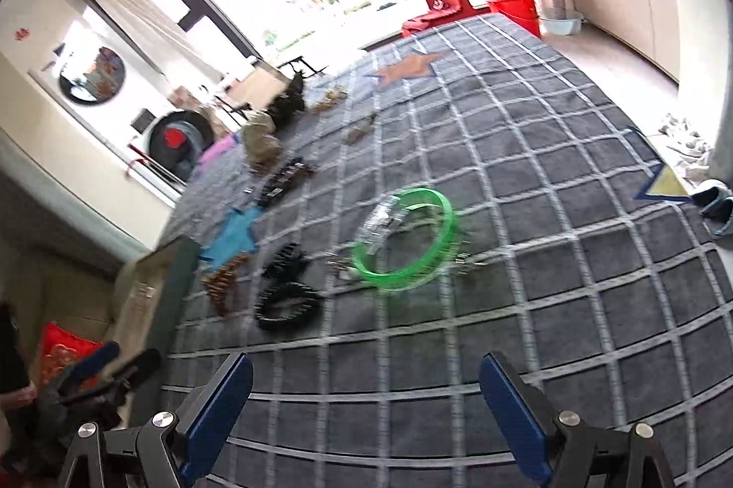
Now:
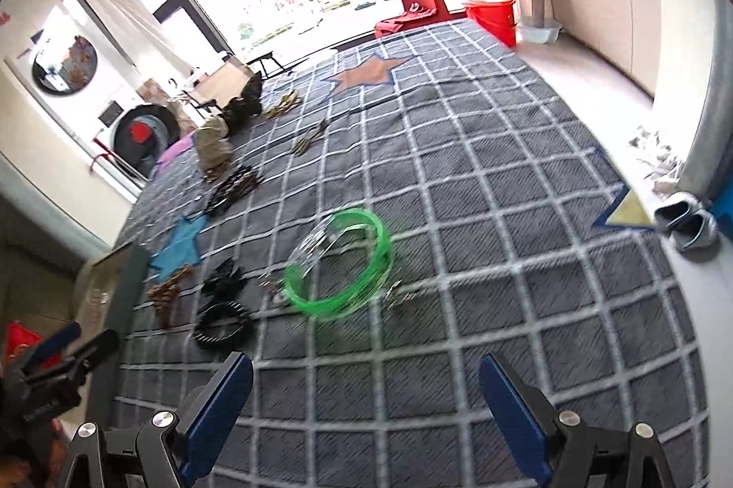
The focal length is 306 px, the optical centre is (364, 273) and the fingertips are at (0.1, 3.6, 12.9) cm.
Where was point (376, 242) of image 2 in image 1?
[441, 218]
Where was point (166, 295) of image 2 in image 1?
[222, 281]
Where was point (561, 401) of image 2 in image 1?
[622, 357]
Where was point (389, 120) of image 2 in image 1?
[438, 110]
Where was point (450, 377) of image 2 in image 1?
[520, 339]
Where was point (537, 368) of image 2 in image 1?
[599, 326]
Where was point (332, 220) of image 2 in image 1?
[398, 200]
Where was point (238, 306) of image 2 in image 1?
[304, 286]
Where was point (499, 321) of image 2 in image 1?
[561, 285]
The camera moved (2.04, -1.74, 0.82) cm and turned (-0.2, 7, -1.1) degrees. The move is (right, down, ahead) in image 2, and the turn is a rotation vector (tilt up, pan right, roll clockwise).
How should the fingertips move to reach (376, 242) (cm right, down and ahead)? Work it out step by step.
In image 1: (441, 218)
Lens distortion: too large to triangulate
Depth ≈ 20.6 cm
Right of the camera = (x - centre x) * depth / focal length = (376 - 364) * 20.6 / 306 = 0.8 cm
Down from the camera = (y - centre y) * depth / focal length = (242 - 273) * 20.6 / 306 = -2.1 cm
Offset = (right, down, depth) - fingertips = (0.8, -2.1, 20.6) - (0.1, 3.6, 12.9) = (0.7, -5.7, 7.7) cm
Between the fingers? no
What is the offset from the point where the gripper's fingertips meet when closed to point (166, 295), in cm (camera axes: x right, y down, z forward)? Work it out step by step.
In image 1: (222, 281)
Lens distortion: too large to triangulate
Depth ≈ 26.6 cm
Right of the camera ≈ -20.4 cm
Down from the camera ≈ 2.2 cm
Offset = (right, down, depth) - fingertips = (-20.4, 2.2, 26.6) - (0.1, 3.6, 12.9) = (-20.5, -1.4, 13.7) cm
Between the fingers? no
